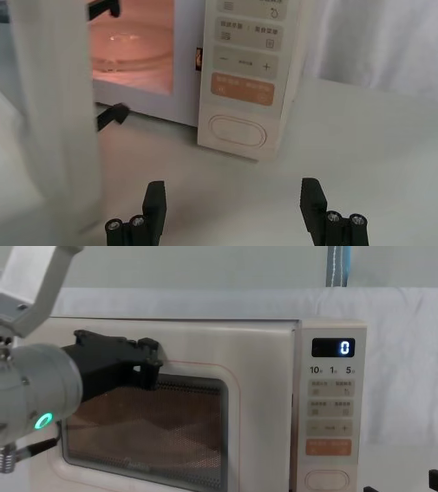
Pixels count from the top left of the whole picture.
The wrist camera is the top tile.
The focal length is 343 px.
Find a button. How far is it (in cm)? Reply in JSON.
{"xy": [237, 130], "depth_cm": 33.1}
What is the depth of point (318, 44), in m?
0.62
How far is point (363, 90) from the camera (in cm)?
53.0
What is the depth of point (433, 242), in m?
0.28
